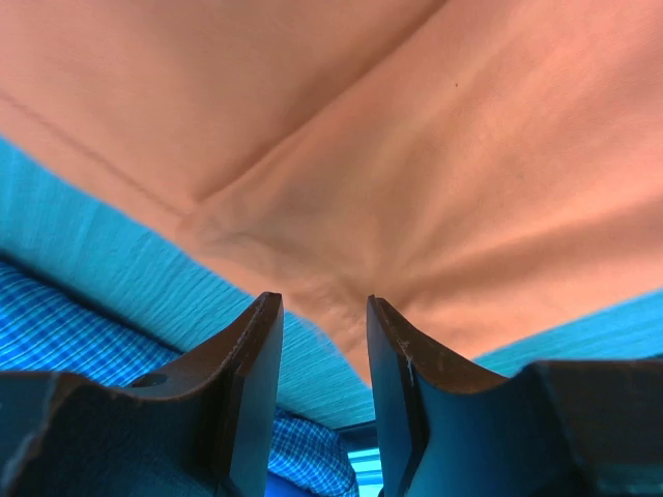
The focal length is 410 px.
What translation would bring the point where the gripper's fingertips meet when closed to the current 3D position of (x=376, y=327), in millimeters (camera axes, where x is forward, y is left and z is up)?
(-33, -16, -4)

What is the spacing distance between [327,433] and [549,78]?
0.887 feet

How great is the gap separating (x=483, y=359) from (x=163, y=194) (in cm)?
15.2

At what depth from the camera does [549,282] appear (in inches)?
5.48

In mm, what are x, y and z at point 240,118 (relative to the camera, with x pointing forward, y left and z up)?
(115, 26, 37)

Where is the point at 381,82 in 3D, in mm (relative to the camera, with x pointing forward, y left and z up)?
(99, -12, 41)

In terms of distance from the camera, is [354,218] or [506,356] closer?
[354,218]

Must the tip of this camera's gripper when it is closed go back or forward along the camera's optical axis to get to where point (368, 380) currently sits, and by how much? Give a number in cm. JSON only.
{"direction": "forward", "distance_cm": 7.5}

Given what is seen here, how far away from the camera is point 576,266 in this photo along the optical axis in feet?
0.431

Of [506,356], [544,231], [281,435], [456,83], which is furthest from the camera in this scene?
[281,435]

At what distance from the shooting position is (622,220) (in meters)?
0.114

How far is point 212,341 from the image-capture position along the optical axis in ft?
0.313

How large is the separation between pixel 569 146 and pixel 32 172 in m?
0.178

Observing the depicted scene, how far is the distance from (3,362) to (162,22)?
0.589ft

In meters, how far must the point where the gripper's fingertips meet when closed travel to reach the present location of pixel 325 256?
0.017

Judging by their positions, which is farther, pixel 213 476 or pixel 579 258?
pixel 579 258

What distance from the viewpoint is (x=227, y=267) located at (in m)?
0.170

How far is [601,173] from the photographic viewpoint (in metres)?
0.105

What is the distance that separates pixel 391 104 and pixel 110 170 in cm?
10.0

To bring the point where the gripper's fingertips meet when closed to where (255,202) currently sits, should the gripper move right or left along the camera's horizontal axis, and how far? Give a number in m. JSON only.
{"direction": "left", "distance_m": 0.023}

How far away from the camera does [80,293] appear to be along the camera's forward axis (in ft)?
0.708

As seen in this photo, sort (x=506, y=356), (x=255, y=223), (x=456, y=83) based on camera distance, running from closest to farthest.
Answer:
1. (x=456, y=83)
2. (x=255, y=223)
3. (x=506, y=356)

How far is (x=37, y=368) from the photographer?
19.4 centimetres

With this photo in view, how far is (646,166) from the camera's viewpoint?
10.1 cm

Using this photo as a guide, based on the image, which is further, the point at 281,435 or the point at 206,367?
the point at 281,435

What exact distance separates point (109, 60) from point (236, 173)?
0.149 ft

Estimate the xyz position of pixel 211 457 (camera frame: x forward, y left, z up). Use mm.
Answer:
(63, 19, -32)
